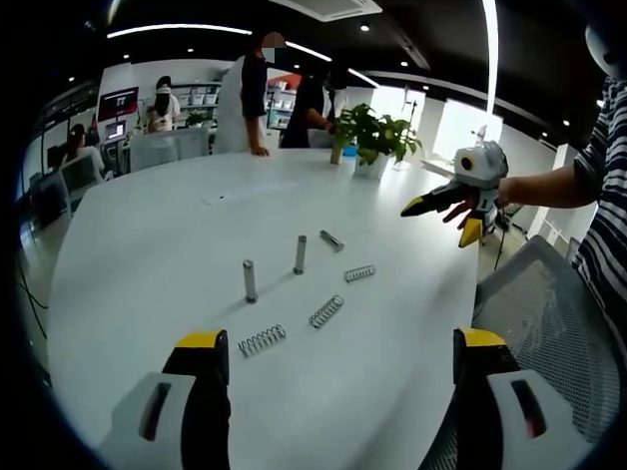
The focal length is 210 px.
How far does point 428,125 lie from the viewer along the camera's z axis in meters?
3.698

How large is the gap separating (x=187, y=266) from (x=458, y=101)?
5166mm

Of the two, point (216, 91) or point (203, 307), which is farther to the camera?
point (216, 91)

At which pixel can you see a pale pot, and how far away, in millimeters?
(372, 167), 843 millimeters

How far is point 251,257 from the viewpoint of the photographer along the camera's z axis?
1.034 ft

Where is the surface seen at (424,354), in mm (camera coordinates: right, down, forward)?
(130, 144, 197)

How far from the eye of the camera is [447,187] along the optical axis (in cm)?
31.2

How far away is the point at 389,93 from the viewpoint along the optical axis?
13.323 feet

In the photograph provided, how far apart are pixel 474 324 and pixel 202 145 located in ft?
4.224

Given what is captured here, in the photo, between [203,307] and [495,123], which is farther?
[495,123]

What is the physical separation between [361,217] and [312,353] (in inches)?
14.96

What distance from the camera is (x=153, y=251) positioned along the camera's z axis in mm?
279

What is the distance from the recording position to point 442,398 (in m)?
0.143

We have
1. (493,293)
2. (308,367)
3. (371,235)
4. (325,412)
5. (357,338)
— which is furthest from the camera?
(371,235)

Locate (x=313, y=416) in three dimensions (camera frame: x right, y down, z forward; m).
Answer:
(-0.005, 0.158, 0.134)

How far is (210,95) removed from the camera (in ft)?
10.663

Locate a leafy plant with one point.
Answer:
(380,135)

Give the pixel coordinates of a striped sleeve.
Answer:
(595,154)

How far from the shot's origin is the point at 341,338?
8.45 inches

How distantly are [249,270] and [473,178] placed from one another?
0.349 meters
